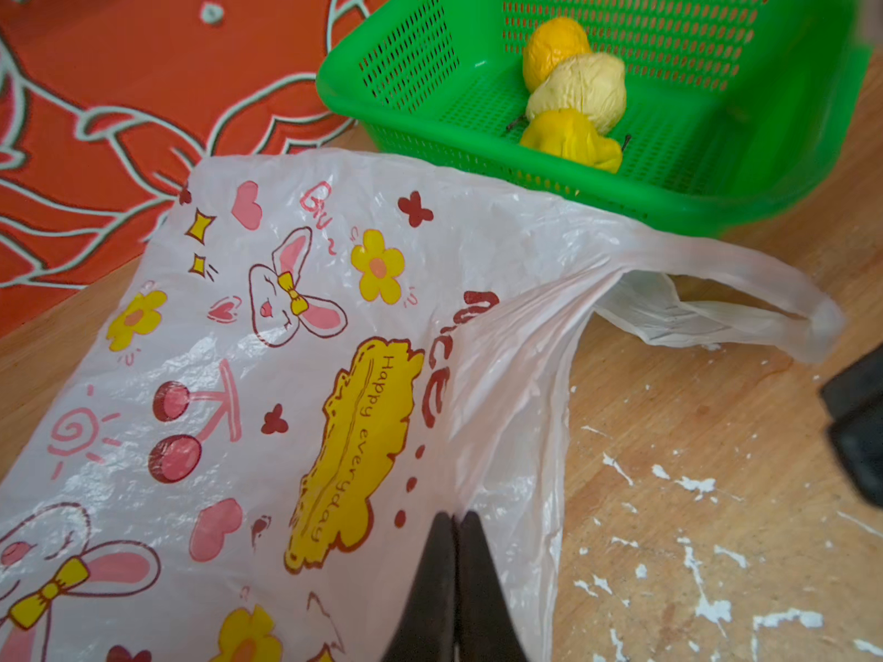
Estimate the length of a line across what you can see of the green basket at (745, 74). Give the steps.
Actual size ≈ 31.4 cm
Edges: (356, 118), (850, 118)
Size in pixels = 850 - 356 = 494 px
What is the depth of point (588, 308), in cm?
12.9
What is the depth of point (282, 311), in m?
0.244
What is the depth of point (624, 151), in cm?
34.2
